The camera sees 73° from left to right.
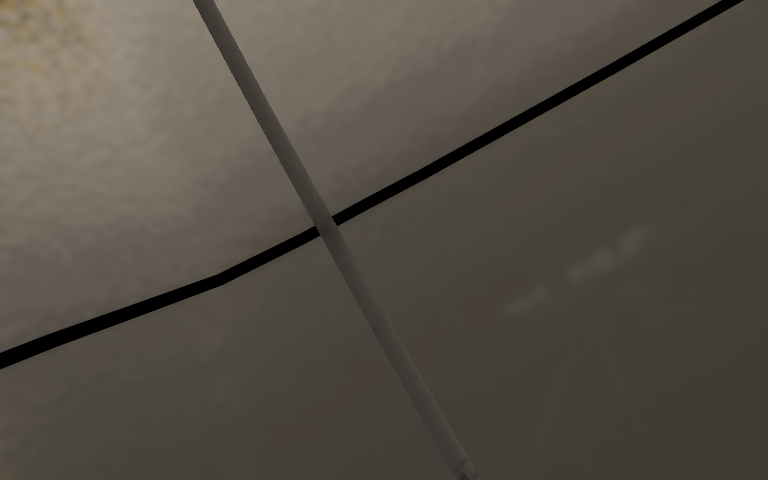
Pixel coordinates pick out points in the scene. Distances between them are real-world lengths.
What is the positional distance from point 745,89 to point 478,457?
0.029 m

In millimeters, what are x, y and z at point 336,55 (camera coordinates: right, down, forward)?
(-3, -12, 35)

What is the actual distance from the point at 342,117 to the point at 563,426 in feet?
0.076

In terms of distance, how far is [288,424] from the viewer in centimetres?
3.0

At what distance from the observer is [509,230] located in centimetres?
3.3

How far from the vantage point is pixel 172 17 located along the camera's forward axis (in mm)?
34

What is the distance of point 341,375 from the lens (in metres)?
0.031

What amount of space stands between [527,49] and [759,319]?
22mm

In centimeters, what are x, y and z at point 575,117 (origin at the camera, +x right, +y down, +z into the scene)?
(1.3, -0.8, 3.4)

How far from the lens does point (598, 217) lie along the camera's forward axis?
0.033 meters

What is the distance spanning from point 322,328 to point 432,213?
10 mm

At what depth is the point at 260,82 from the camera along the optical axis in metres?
0.034

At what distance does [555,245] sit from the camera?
0.033m

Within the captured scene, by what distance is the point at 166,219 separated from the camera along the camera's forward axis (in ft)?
0.103

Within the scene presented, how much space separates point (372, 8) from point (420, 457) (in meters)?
0.029

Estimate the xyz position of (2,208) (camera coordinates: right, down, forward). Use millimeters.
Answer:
(-20, -2, 27)

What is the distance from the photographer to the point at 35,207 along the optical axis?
0.028 meters
